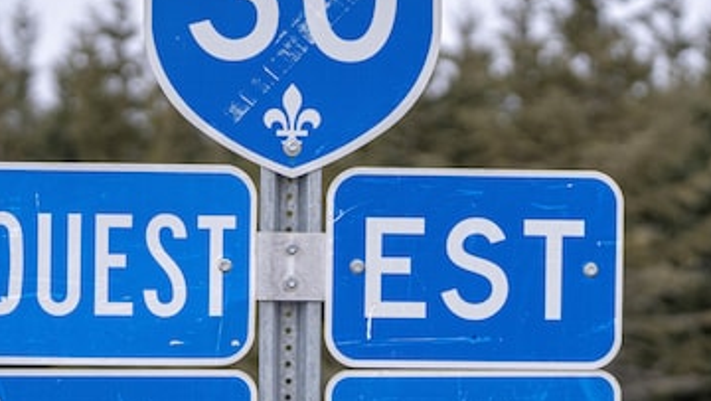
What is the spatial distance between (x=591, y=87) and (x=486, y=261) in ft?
106

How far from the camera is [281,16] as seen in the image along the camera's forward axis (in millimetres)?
3251

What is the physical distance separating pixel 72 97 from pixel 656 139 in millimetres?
14117

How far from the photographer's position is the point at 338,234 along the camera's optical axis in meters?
3.19

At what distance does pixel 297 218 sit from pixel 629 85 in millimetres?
33393

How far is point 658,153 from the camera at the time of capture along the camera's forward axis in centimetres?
3348

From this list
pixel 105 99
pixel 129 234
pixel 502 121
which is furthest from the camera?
pixel 105 99

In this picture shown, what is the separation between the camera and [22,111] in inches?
1657

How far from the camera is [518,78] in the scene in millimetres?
35025

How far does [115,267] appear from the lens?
10.4 ft

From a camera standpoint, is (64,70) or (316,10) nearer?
(316,10)

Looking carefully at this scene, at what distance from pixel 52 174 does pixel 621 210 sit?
0.95m

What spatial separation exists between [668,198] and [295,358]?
31.5 m

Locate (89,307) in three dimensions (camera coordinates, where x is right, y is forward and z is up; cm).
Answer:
(-43, 316, -17)

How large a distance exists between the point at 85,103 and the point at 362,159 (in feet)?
39.3

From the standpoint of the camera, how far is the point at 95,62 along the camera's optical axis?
4167 centimetres

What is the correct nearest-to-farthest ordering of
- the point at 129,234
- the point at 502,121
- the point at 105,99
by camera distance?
the point at 129,234, the point at 502,121, the point at 105,99

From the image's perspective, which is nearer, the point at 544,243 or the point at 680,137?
the point at 544,243

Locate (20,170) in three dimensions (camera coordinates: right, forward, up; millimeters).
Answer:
(-549, 3162, 49)

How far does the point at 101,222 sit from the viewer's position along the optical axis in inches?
125

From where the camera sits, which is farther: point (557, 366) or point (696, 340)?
point (696, 340)

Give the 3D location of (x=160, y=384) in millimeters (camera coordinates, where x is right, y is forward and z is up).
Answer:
(-318, 3160, -300)

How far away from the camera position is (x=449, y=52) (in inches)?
1401
